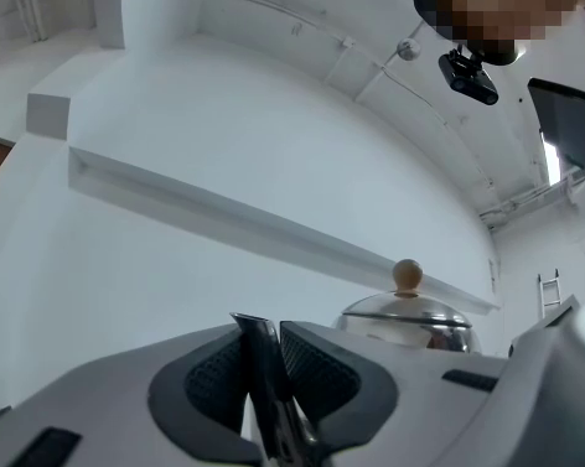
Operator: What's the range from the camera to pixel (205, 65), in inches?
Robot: About 37.3 in from the camera.
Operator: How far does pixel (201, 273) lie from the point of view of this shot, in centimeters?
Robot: Estimated at 74.5 cm.
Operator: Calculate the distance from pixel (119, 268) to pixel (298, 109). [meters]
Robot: It's about 1.390 m.
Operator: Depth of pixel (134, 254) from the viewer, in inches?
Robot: 24.8 in.
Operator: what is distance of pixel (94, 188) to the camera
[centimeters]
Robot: About 59.5 cm from the camera.
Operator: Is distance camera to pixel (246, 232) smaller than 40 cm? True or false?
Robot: False
